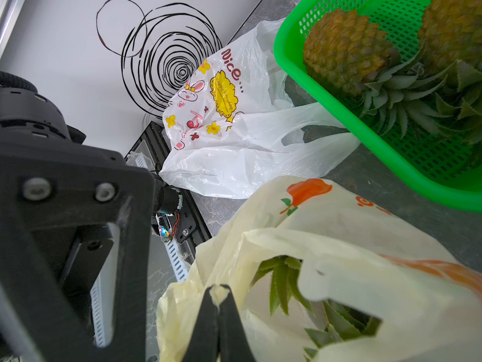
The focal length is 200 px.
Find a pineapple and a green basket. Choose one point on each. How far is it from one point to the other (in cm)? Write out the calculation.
Pineapple: pixel (350, 55), depth ≈ 28.1 cm
Green basket: pixel (427, 162), depth ≈ 27.6 cm
Gap across the image ≈ 17.2 cm
Depth gap = 28.1 - 27.6 = 0.5 cm
Total distance = sqrt(gap across the image^2 + depth gap^2) = sqrt(17.2^2 + 0.5^2) = 17.2 cm
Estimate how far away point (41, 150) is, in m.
0.069
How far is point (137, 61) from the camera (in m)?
0.566
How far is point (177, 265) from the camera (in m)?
0.491
